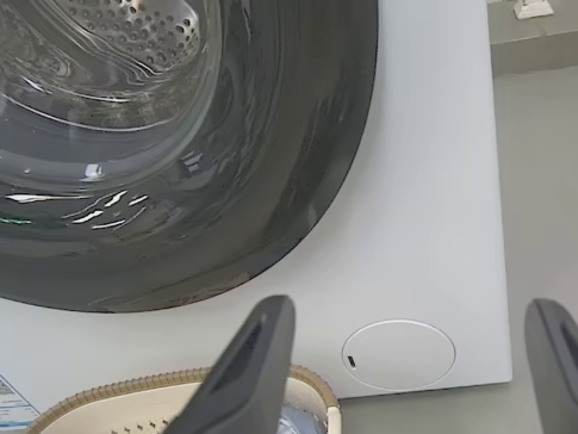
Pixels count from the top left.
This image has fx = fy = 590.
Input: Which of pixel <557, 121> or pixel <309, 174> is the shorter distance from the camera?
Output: pixel <309, 174>
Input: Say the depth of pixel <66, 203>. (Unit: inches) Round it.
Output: 16
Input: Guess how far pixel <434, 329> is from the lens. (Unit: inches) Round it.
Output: 20
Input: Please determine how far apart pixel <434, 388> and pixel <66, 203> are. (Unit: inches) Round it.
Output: 14
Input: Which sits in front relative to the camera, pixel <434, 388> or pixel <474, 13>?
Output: pixel <474, 13>
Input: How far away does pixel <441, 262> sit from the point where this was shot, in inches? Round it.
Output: 18
